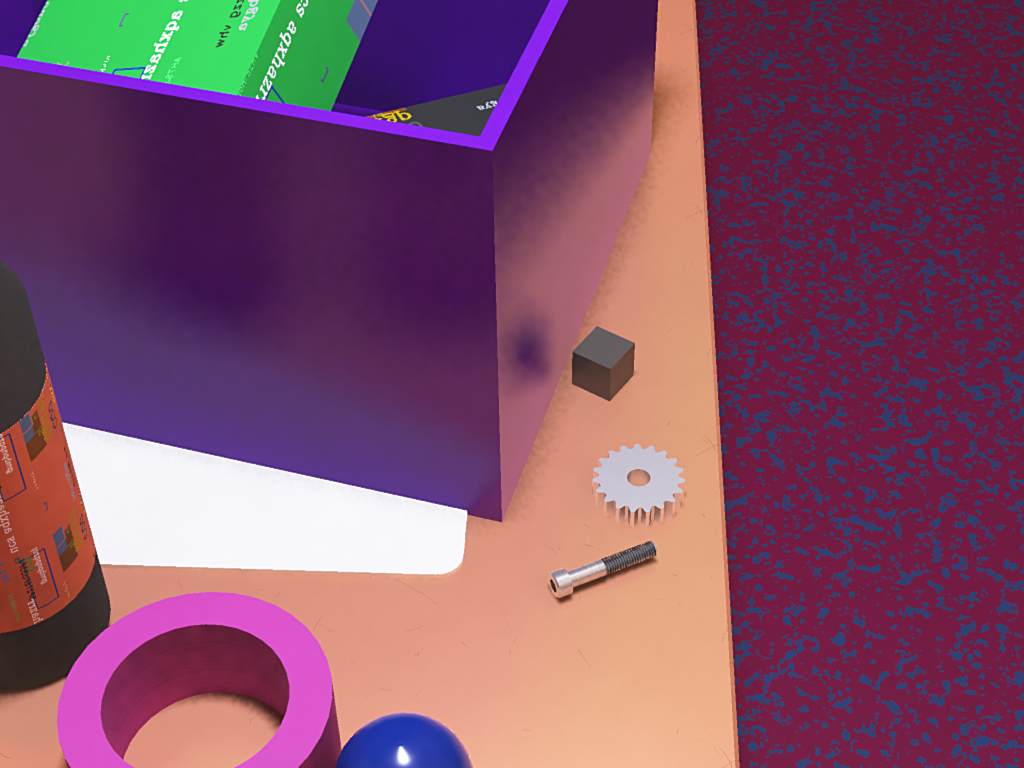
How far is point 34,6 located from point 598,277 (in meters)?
0.41

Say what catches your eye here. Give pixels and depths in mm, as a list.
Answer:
- block [603, 363]: 898 mm

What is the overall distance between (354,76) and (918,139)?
4.533 ft

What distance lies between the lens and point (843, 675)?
1.71 metres

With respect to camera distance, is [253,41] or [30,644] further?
[253,41]

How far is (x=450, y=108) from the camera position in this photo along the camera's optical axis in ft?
3.04

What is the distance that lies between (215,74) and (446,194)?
0.16m

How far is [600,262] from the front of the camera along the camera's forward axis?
3.184 ft

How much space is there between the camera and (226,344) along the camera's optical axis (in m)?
0.82

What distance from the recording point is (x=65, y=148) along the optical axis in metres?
0.77

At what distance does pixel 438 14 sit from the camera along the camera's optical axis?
1.03 metres

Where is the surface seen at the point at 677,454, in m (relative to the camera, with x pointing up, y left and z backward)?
(-0.035, -0.082, -0.884)

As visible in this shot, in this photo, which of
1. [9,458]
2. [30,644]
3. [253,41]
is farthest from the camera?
[253,41]

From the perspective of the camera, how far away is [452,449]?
0.83 meters

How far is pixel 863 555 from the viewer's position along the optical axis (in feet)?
5.94

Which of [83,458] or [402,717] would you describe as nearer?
[402,717]

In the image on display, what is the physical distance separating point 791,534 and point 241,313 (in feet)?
3.67

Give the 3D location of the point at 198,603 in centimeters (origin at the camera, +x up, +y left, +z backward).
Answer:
(-9.3, 13.3, -76.0)
